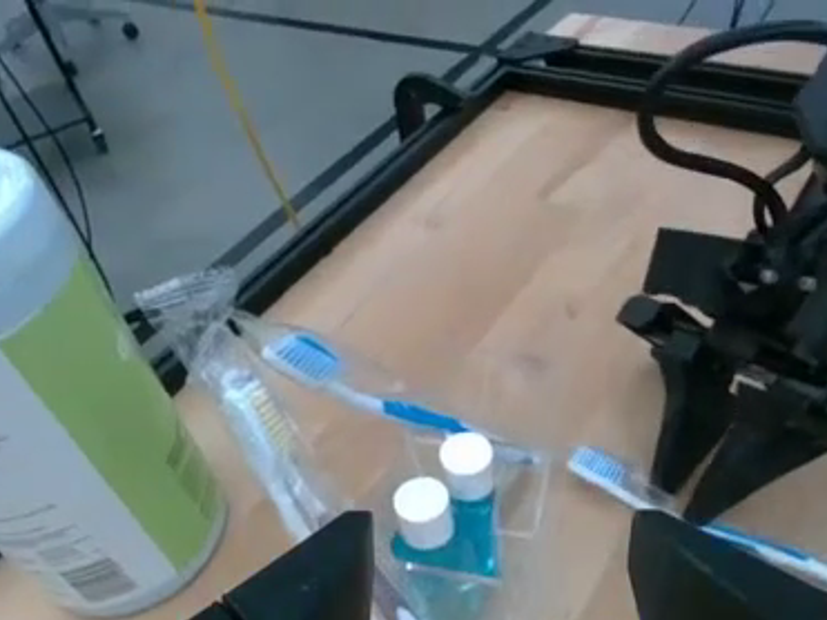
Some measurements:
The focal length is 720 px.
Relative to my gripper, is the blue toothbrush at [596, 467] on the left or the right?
Right
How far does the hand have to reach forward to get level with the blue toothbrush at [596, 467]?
26.6 centimeters
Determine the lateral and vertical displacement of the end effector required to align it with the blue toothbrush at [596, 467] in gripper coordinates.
7.9 centimeters to the right, 11.0 centimeters down
